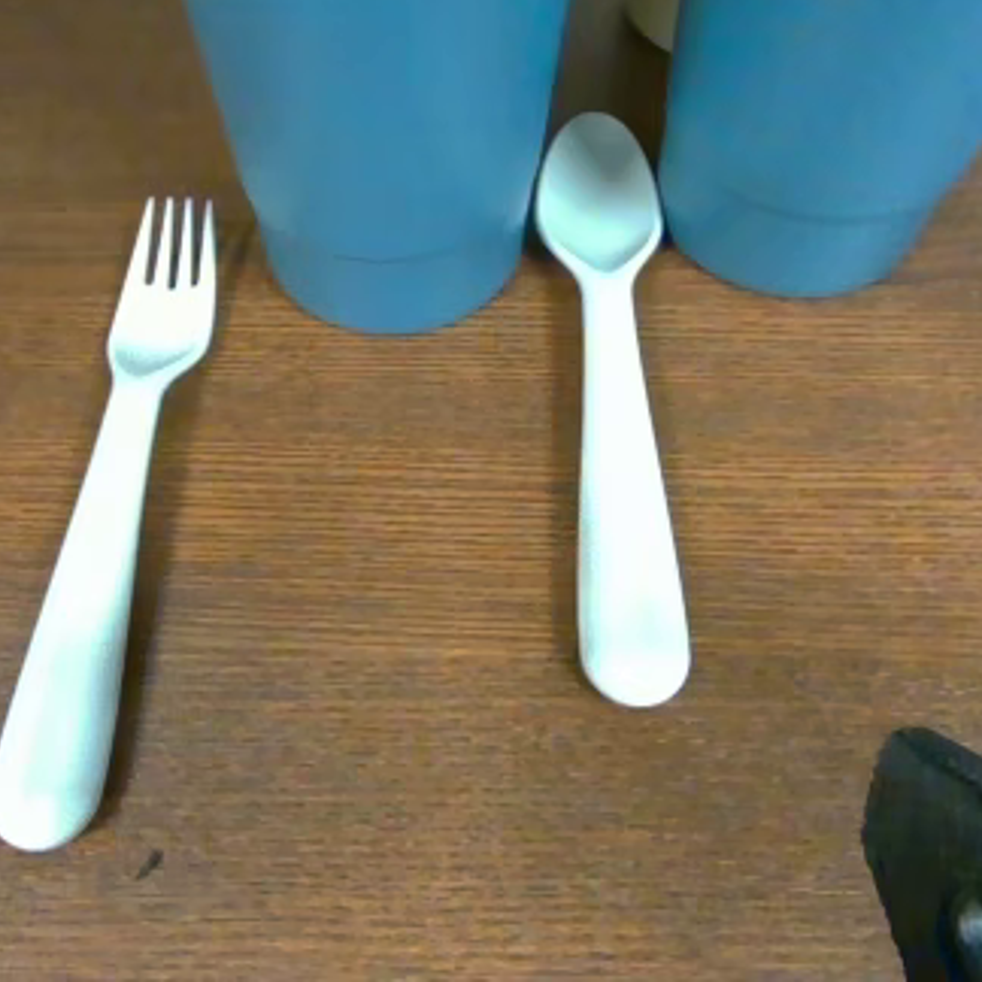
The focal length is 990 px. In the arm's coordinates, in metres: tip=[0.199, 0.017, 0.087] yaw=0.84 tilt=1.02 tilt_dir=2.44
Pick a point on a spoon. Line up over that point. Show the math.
Spoon: pixel (619, 419)
Going straight down, the gripper lands at: (423, 916)
Error right in the picture ≈ 0.045 m
Error up in the picture ≈ 0.103 m
Picture right, in the arm's axes = (cos(yaw), sin(yaw)) = (cos(0.84), sin(0.84)) = (0.667, 0.745)
Picture up, in the arm's axes = (-sin(yaw), cos(yaw)) = (-0.745, 0.667)
Move = error right × picture right + error up × picture up = 0.045 × (0.667, 0.745) + 0.103 × (-0.745, 0.667) = (-0.047, 0.102) m
New position = tip + move = (0.199, 0.017) + (-0.047, 0.102) = (0.152, 0.119) m
Distance to move = √((-0.047)² + 0.102²) = 0.112 m
Lined up before moving (within 0.02 m)? 0.112 ≥ 0.02, so no
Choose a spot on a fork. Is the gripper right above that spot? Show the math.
Fork: pixel (110, 574)
Going straight down, the gripper lands at: (423, 916)
Error right in the picture ≈ -0.066 m
Error up in the picture ≈ 0.065 m
Picture right, in the arm's axes = (cos(yaw), sin(yaw)) = (cos(0.84), sin(0.84)) = (0.667, 0.745)
Picture up, in the arm's axes = (-sin(yaw), cos(yaw)) = (-0.745, 0.667)
Move = error right × picture right + error up × picture up = -0.066 × (0.667, 0.745) + 0.065 × (-0.745, 0.667) = (-0.092, -0.006) m
New position = tip + move = (0.199, 0.017) + (-0.092, -0.006) = (0.107, 0.011) m
Distance to move = √((-0.092)² + (-0.006)²) = 0.092 m
Lined up (within 0.02 m)? 0.092 ≥ 0.02, so no
